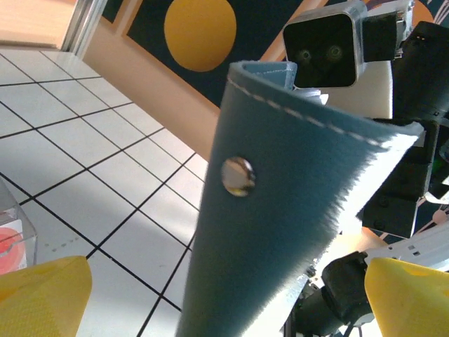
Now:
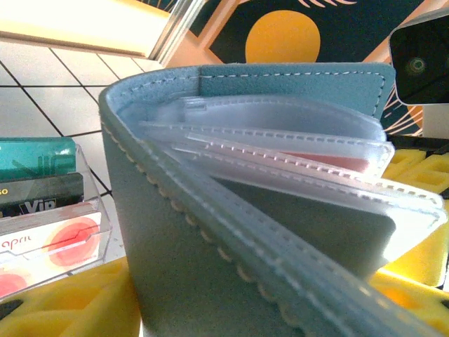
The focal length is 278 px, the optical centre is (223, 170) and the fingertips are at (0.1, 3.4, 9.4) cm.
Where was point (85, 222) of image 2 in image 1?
[3, 233]
